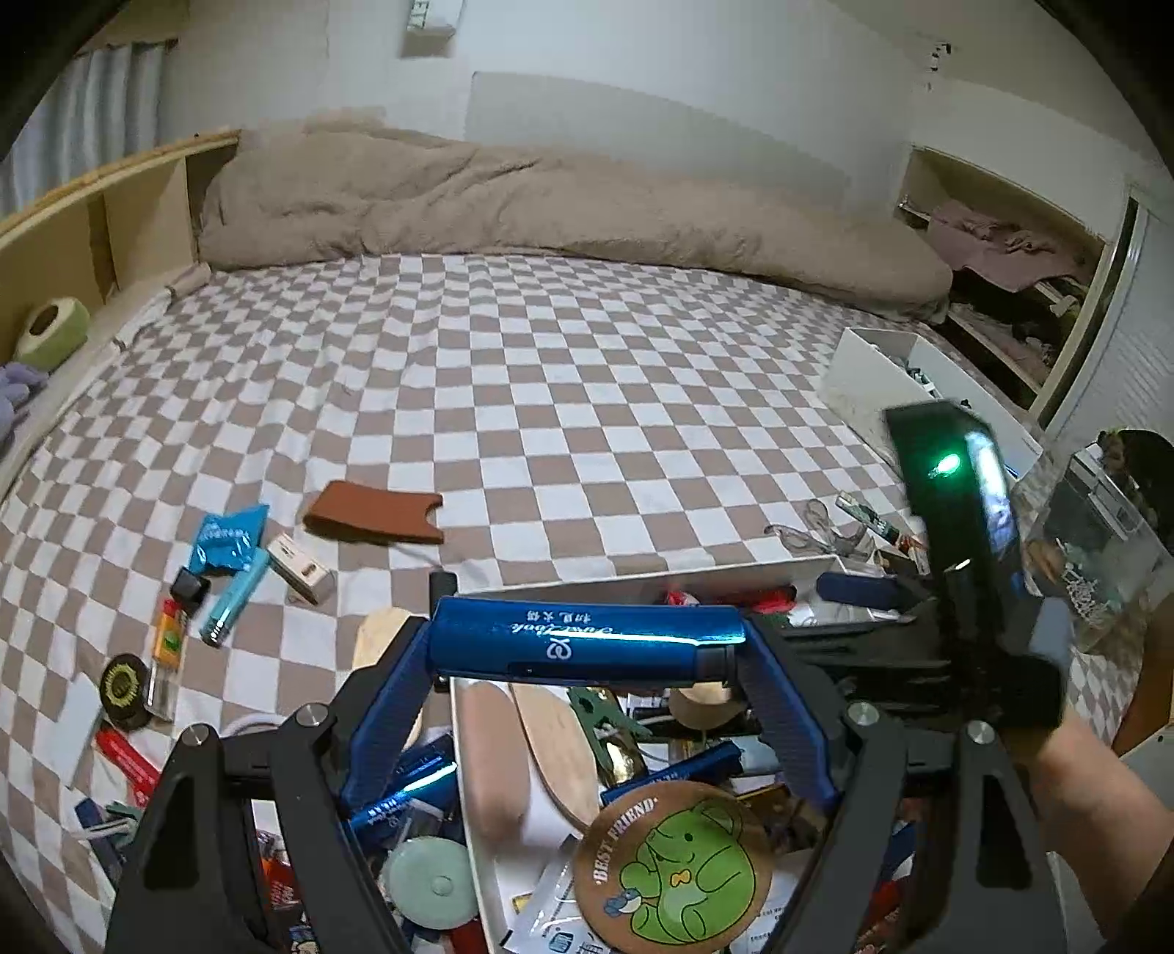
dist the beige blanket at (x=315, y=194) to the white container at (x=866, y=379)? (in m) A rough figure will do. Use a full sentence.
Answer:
The distance from the beige blanket at (x=315, y=194) to the white container at (x=866, y=379) is 0.96m.
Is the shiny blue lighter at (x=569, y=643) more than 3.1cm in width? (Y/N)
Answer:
N.
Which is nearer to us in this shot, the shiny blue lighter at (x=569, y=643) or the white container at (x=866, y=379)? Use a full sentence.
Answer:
Of the shiny blue lighter at (x=569, y=643) and the white container at (x=866, y=379), the shallower in depth is the shiny blue lighter.
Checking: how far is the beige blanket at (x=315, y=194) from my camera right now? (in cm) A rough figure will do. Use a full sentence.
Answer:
The z-distance from the camera to the beige blanket at (x=315, y=194) is 57cm.
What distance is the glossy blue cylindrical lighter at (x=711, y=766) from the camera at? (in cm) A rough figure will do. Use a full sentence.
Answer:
In this image, the depth of the glossy blue cylindrical lighter at (x=711, y=766) is roughly 21cm.
